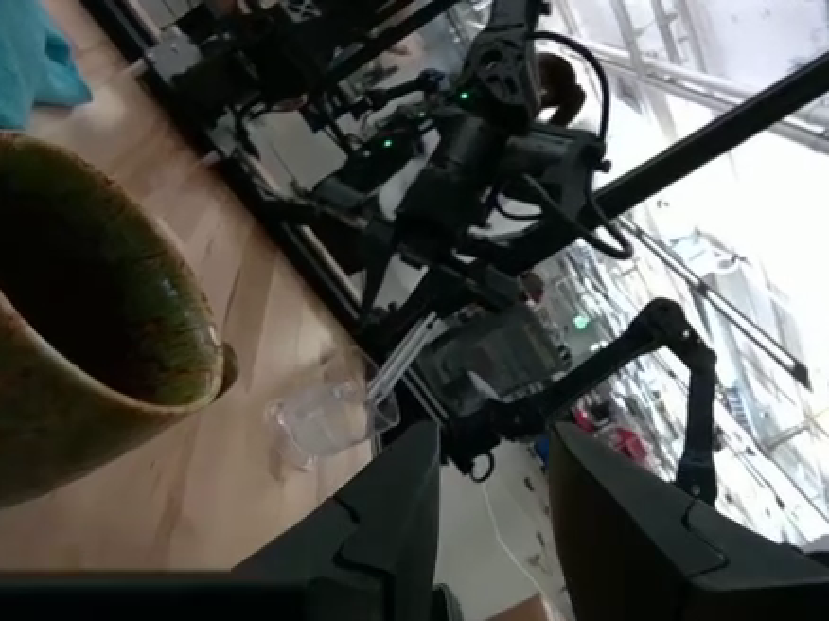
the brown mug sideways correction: 0.11 m left
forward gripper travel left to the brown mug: 0.04 m
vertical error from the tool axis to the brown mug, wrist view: 0.01 m up
